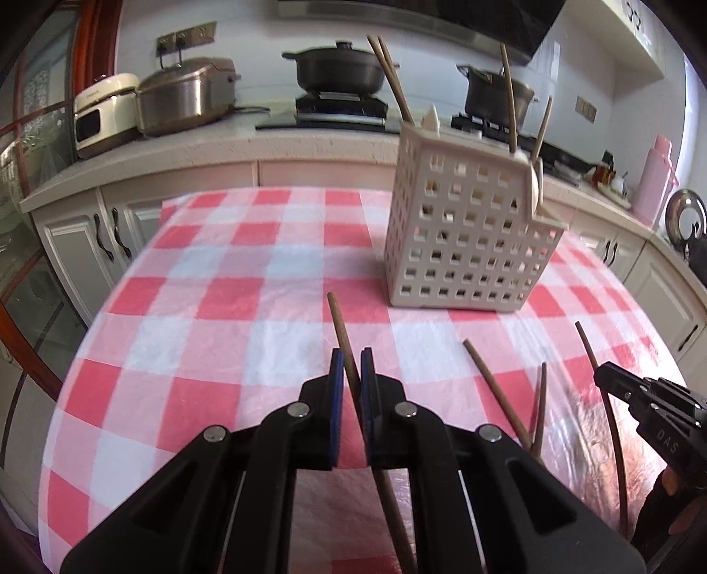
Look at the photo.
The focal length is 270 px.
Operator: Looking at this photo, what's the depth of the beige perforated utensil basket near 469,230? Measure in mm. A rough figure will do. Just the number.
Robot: 184
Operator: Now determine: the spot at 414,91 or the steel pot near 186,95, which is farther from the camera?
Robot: spot at 414,91
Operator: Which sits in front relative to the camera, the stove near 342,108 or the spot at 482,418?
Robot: spot at 482,418
